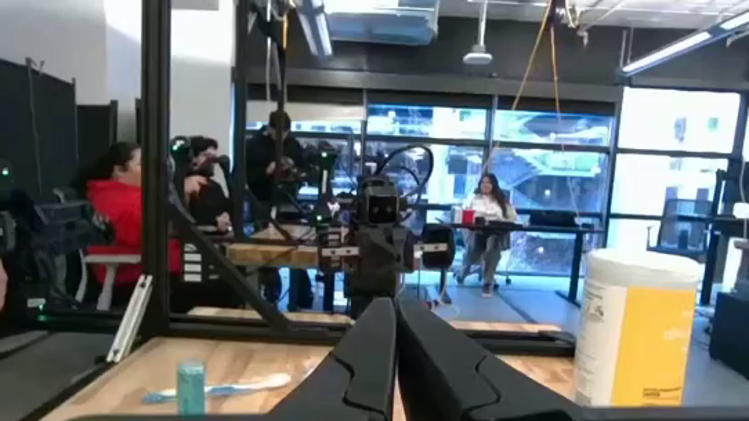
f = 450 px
Please estimate the fingertips' distance from the canister at 636,325. Measure in centimeters. Tell me briefly.
It measures 44.7 cm.
